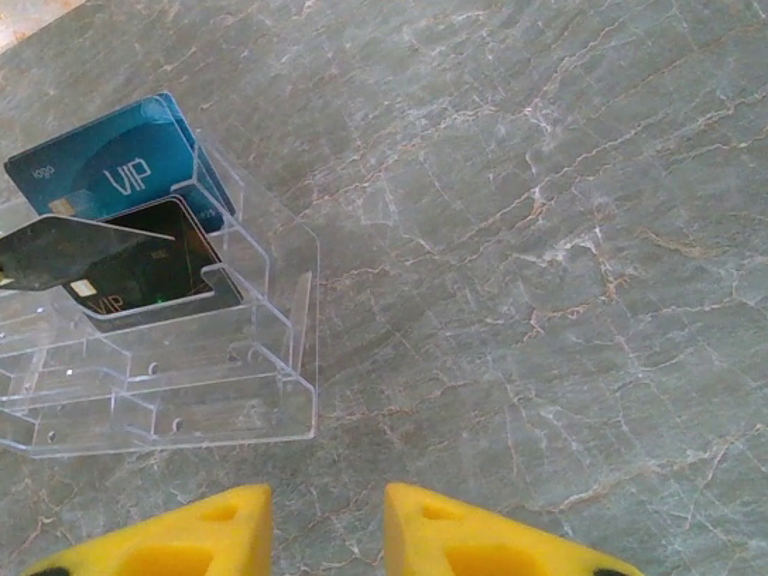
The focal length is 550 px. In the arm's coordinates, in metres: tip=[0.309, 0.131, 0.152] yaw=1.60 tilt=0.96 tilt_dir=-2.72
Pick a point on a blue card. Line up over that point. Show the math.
Blue card: at (122, 160)
Spot straight below the gripper: (506, 527)
Offset right in the picture ~ -0.108 m
Offset up in the picture ~ 0.133 m
Picture right, in the arm's axes = (cos(yaw), sin(yaw)) = (cos(1.60), sin(1.60)) = (-0.029, 1.000)
Picture up, in the arm's axes = (-sin(yaw), cos(yaw)) = (-1.000, -0.029)
Move = offset right * picture right + offset up * picture up = -0.108 * (-0.029, 1.000) + 0.133 * (-1.000, -0.029) = (-0.130, -0.112) m
New position = tip + move = (0.309, 0.131) + (-0.130, -0.112) = (0.179, 0.019) m
Distance to move = sqrt((-0.130)**2 + (-0.112)**2) = 0.172 m
Lined up before the move (within 0.02 m)? 0.172 >= 0.02, so no
